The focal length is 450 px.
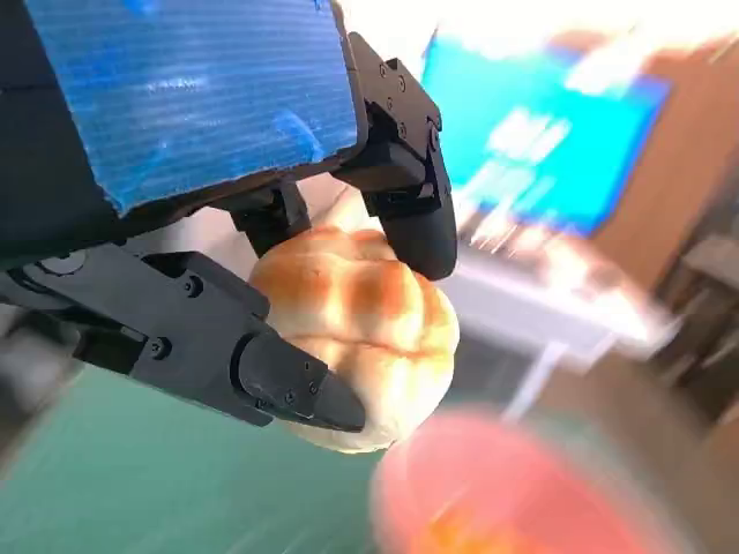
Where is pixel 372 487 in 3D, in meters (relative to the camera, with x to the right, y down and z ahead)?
(0.004, 0.194, 0.420)

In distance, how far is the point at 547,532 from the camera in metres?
0.35

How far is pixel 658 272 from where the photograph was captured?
8.010 feet

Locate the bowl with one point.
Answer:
[520, 491]

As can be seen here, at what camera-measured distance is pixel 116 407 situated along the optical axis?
1.309 ft

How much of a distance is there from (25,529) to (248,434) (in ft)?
0.58

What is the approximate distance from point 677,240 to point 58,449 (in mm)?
2777

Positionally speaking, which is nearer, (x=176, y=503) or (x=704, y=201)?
(x=176, y=503)

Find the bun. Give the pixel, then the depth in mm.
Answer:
[352,329], 142 mm

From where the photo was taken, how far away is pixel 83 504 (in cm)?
30.8

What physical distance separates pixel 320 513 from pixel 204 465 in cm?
10.4

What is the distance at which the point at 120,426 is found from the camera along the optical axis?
1.254 ft

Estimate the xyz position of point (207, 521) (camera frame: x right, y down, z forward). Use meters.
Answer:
(-0.118, 0.177, 0.329)

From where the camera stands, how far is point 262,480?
0.38 meters

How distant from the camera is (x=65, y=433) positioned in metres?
0.35

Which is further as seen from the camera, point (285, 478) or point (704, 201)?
point (704, 201)

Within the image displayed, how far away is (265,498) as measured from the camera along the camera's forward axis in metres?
0.37

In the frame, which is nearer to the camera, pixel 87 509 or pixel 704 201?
pixel 87 509

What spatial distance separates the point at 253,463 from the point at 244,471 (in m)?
0.01
